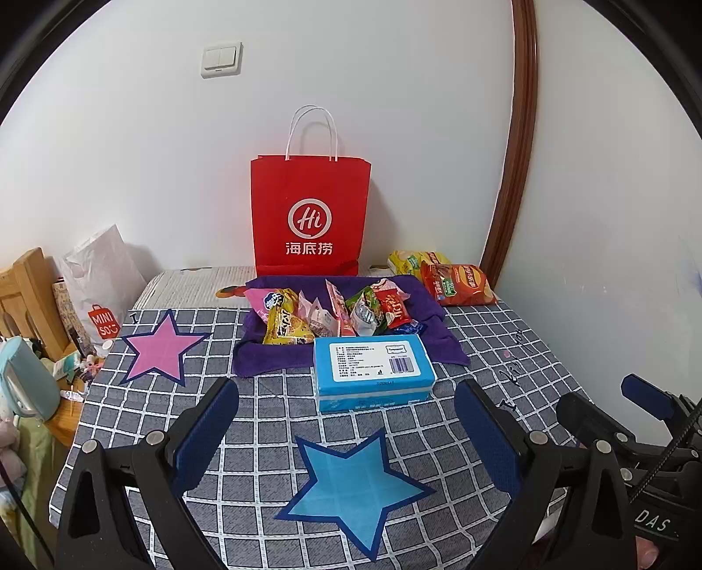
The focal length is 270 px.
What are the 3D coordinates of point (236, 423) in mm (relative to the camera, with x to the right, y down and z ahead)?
(-140, 152, 301)

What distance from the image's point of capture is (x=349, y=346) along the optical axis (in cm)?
36.3

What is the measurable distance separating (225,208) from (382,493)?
62.4 centimetres

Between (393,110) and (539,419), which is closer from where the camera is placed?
(539,419)

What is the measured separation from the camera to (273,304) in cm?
42.7

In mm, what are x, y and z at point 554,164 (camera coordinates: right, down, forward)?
(562, -379, 488)

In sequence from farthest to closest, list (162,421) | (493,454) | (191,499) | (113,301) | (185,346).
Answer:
(113,301) → (185,346) → (162,421) → (191,499) → (493,454)

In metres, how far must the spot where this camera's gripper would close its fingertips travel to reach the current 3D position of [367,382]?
0.20

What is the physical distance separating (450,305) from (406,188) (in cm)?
31.3

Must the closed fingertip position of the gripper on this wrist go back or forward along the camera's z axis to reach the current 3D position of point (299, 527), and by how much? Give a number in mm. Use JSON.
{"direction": "forward", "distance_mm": 72}

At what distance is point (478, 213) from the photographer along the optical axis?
71.3 cm

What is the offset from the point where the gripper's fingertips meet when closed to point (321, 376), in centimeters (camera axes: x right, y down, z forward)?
(-3.0, 5.3, 19.0)

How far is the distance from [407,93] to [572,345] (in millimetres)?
747

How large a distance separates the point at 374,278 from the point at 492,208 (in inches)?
18.84

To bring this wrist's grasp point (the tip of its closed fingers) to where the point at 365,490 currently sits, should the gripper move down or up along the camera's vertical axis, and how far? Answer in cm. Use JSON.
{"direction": "down", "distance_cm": 17.1}

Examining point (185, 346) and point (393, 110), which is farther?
point (393, 110)

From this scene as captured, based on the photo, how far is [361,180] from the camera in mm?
476

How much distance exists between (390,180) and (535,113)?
0.52 metres

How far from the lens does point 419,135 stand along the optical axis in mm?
550

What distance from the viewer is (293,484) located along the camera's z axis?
0.24 metres

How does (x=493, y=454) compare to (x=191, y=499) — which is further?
(x=191, y=499)

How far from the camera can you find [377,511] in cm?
22.4

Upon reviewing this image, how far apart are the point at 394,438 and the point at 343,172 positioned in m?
0.45

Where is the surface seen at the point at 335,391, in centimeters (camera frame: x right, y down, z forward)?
(-1.3, 10.5, 31.3)

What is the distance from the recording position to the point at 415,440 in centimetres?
31.0

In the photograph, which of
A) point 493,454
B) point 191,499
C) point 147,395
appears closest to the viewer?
point 493,454

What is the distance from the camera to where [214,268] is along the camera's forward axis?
61.7 cm
